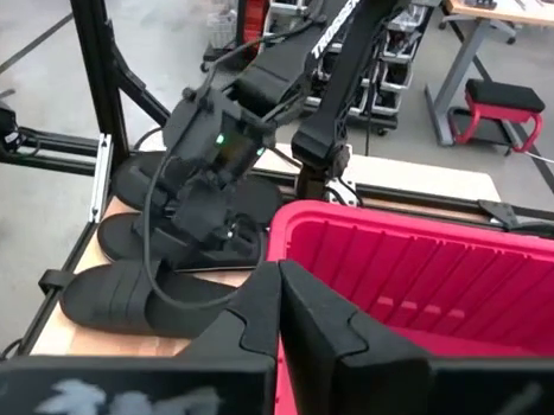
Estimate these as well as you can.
<question>Could you check which is nearer to the camera, point (x=427, y=129) or point (x=103, y=39)?</question>
<answer>point (x=103, y=39)</answer>
<question>How far does point (x=224, y=185) lie from the point of view of this shot?</question>
<answer>0.434 metres</answer>
<question>Say the depth of point (x=337, y=231).</question>
<answer>0.448 metres</answer>
